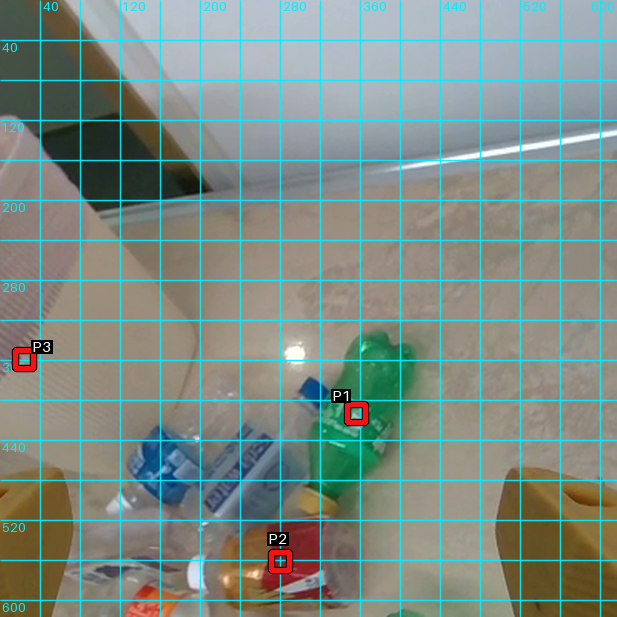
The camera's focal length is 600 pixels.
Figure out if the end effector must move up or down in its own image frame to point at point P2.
Down
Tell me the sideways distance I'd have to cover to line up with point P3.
Left 0.211 m
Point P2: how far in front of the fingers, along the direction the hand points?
0.224 m
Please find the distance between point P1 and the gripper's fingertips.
0.392 m
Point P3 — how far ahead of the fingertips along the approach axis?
0.332 m
